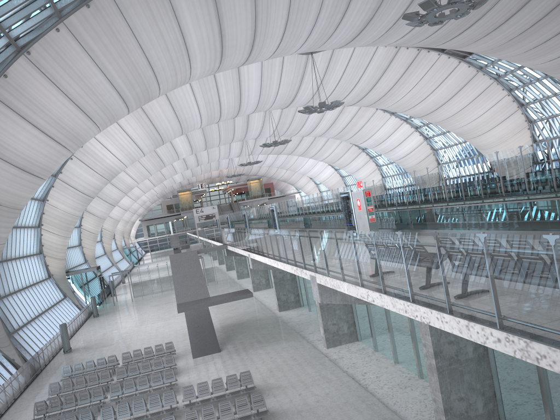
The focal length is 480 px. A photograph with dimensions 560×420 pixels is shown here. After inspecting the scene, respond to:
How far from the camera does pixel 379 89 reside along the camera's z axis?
48547 millimetres

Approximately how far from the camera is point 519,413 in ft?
39.8

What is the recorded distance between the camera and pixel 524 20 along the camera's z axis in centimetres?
3168

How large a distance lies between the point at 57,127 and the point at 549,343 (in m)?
25.0

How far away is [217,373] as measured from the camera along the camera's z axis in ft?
70.1

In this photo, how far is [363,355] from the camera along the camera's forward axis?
2049 centimetres

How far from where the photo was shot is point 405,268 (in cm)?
712

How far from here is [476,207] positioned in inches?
508

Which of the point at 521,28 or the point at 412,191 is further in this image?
the point at 521,28

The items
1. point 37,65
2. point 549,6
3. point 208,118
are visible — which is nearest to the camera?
point 37,65

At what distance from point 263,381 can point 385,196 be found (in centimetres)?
944

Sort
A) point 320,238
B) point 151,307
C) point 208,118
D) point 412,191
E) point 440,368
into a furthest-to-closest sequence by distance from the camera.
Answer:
point 208,118, point 151,307, point 412,191, point 440,368, point 320,238

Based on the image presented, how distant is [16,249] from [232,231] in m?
19.0

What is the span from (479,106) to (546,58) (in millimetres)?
14284

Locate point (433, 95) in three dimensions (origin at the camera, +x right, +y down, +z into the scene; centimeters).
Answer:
(1568, -1162, 4941)

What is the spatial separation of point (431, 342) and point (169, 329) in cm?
2317

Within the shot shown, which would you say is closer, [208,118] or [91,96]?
[91,96]

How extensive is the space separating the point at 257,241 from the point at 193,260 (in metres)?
10.4

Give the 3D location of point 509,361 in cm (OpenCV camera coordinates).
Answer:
(575, 379, 1212)

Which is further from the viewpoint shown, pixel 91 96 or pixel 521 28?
pixel 521 28

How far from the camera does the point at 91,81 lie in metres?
23.8

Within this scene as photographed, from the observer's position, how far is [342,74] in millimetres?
45269

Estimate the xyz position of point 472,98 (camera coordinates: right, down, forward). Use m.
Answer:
(19.51, -11.35, 49.23)
